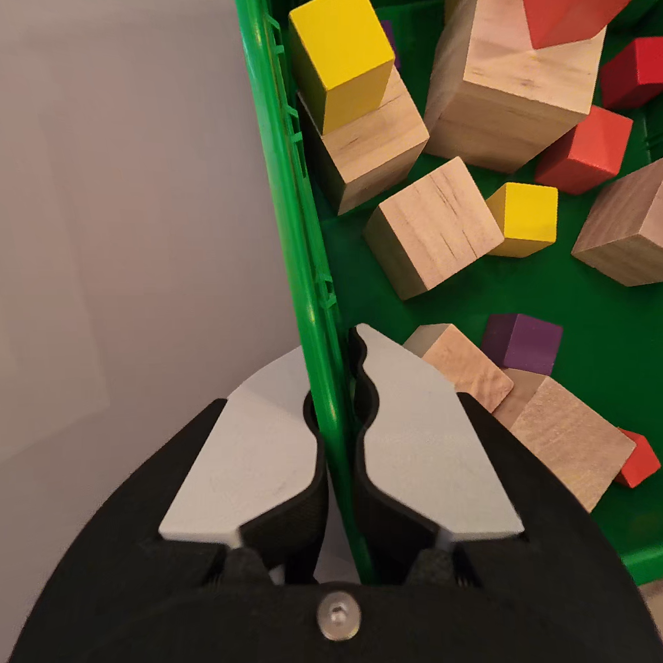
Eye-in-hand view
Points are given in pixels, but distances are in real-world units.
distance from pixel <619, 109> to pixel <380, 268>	5.9 inches
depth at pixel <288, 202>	3.5 inches
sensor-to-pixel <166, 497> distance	2.6 inches
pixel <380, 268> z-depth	7.1 inches
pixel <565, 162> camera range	6.7 inches
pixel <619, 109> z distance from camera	7.7 inches
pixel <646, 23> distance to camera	7.5 inches
